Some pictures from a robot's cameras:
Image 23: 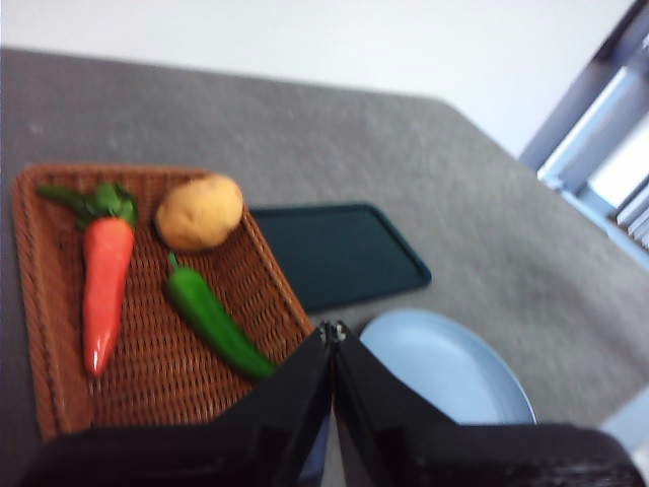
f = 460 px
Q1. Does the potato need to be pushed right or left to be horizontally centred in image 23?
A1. Right.

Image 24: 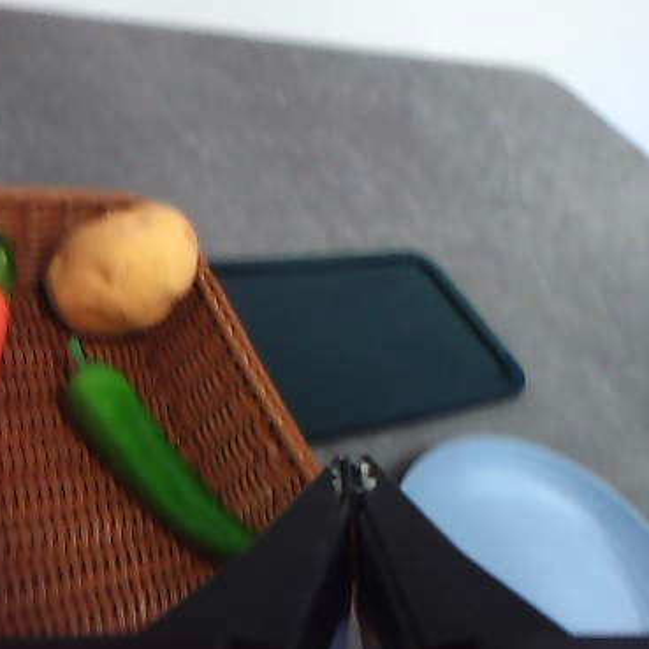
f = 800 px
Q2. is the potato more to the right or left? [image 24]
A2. Left.

